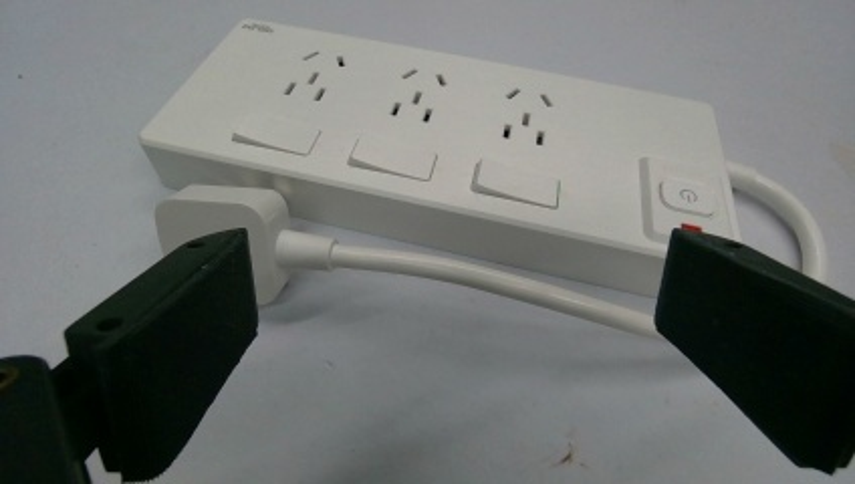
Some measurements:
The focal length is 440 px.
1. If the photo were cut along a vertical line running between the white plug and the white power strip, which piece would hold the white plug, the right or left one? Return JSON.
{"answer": "left"}
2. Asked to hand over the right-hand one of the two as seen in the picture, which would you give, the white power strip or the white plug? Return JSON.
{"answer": "the white power strip"}
